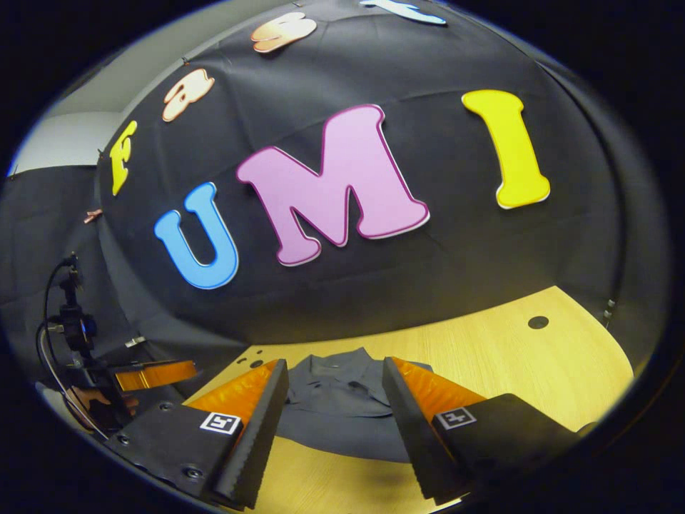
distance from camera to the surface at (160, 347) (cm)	70.4
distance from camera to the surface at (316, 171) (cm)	44.1
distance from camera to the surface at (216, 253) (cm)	57.2
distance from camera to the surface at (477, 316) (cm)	53.1
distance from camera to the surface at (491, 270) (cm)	47.9
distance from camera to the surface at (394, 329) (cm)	62.2
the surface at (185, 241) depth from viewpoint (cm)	57.1
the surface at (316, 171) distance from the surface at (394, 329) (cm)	51.4
